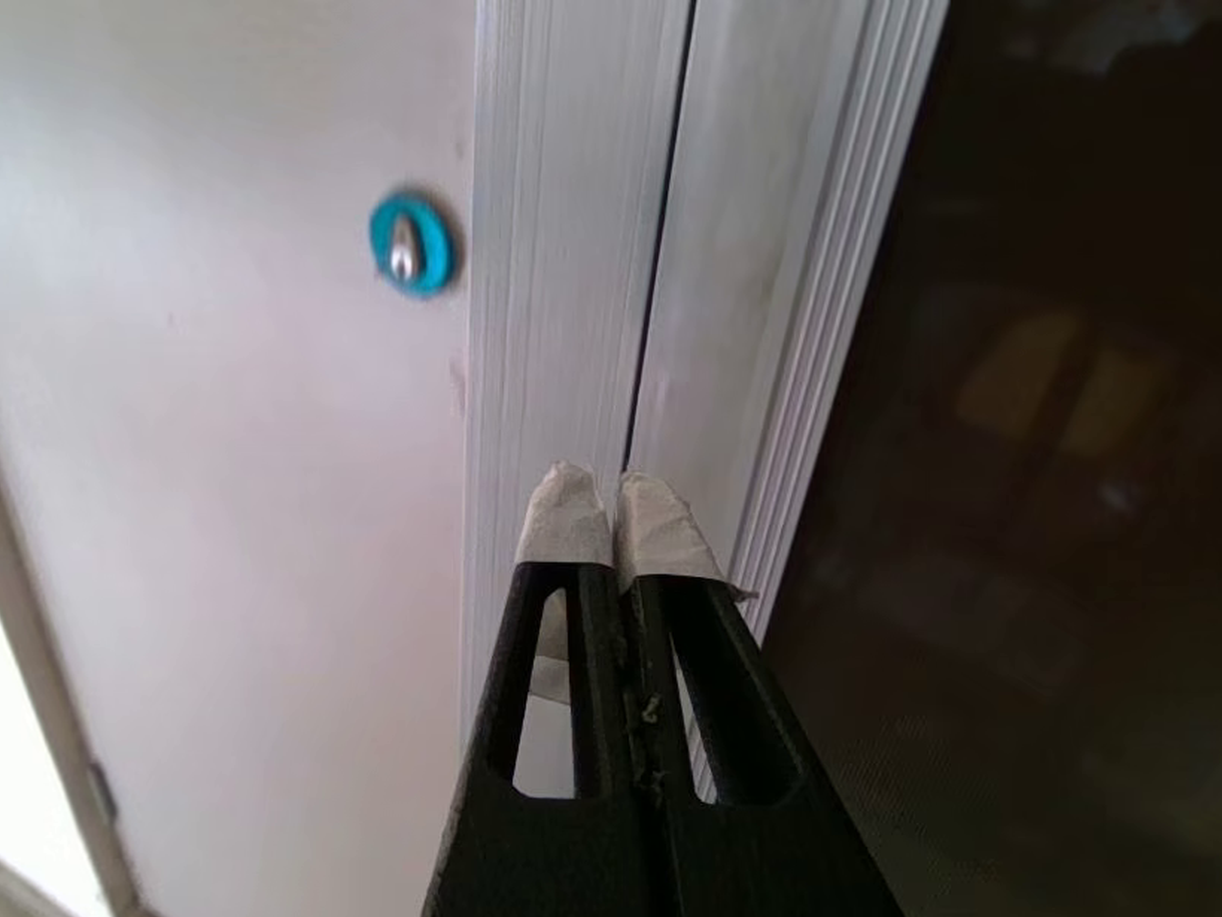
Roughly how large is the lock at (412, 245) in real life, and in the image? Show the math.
Actual size ≈ 4.9 cm
Edges: (399, 191), (425, 297)
Size in pixels = √((425 − 399)² + (297 − 191)²) = 109 px
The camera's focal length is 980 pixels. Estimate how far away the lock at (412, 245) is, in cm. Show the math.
Depth = focal length × actual size / size in pixels = 980 × 4.9 / 109 = 44.1 cm
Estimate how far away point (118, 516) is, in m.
0.767
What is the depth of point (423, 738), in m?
0.698
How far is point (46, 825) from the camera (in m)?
1.213
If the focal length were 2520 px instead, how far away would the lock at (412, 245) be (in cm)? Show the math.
Depth = focal length × actual size / size in pixels = 2520 × 4.9 / 109 = 113.3 cm
